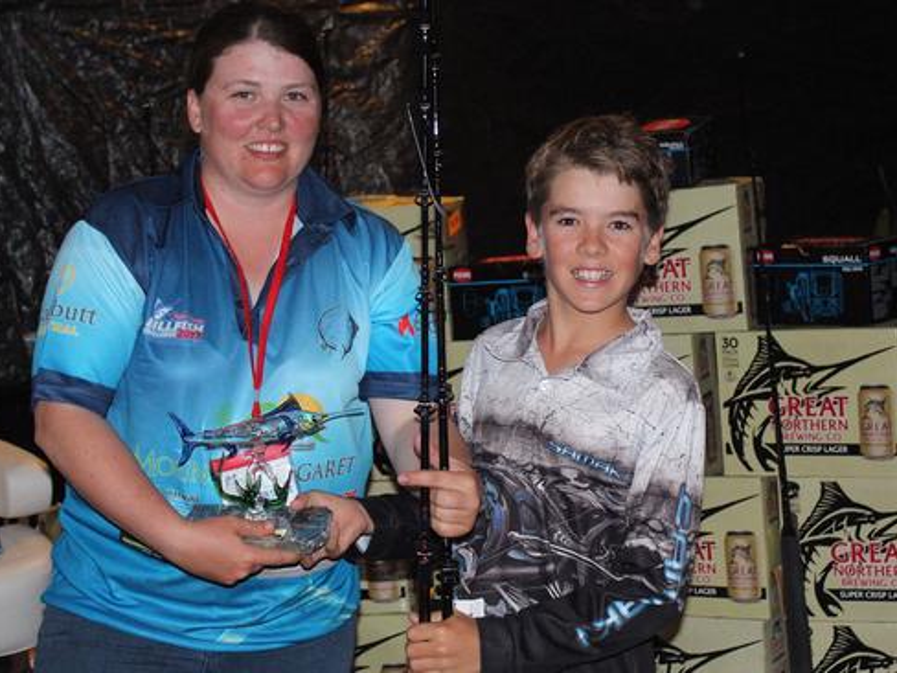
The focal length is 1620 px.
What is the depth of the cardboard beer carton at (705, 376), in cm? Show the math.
Edges: (693, 332), (706, 475)
Actual size ≈ 37.2 cm
Size in pixels = √((706 − 693)² + (475 − 332)²) = 144 px
Depth = focal length × actual size / size in pixels = 1620 × 37.2 / 144 = 418.5 cm
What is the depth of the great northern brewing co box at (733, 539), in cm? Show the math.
Edges: (734, 476), (733, 618)
Actual size ≈ 36.9 cm
Size in pixels = √((734 − 733)² + (618 − 476)²) = 142 px
Depth = focal length × actual size / size in pixels = 1620 × 36.9 / 142 = 421.0 cm
